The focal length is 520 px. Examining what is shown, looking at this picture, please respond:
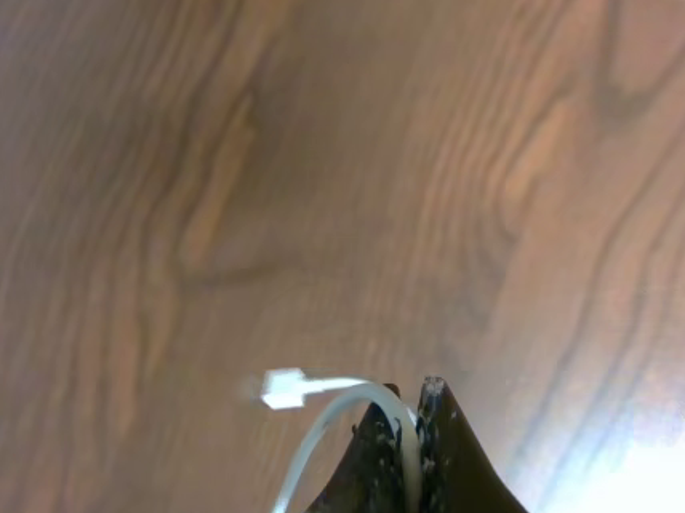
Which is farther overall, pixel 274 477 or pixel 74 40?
pixel 74 40

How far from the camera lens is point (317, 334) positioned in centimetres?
32.0

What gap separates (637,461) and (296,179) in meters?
0.263

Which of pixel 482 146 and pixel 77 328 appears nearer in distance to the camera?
pixel 482 146

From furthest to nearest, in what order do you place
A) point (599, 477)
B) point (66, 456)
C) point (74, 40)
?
point (74, 40), point (66, 456), point (599, 477)

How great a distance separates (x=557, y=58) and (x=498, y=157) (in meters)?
0.077

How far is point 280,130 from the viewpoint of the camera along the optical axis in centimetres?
34.2

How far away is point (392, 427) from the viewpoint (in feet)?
0.248

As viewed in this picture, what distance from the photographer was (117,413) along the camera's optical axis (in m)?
0.334

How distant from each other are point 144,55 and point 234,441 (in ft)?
0.859

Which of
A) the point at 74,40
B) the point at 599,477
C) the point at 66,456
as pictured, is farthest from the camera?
the point at 74,40

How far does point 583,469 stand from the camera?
0.284 metres

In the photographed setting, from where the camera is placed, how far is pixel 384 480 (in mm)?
63

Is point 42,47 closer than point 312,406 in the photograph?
No

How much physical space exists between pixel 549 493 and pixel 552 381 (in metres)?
0.063

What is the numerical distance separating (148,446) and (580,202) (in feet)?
0.990

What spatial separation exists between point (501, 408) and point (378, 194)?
0.149 meters

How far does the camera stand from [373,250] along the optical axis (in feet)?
1.055

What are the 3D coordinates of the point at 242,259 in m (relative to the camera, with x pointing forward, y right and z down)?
(0.334, -0.061, 0.002)

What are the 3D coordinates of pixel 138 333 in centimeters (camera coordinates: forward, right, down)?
(33.9, -12.6, 4.8)

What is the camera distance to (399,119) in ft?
1.083

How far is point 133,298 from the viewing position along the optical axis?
1.124 ft

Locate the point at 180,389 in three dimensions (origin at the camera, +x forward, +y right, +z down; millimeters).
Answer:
(330, -98, 81)
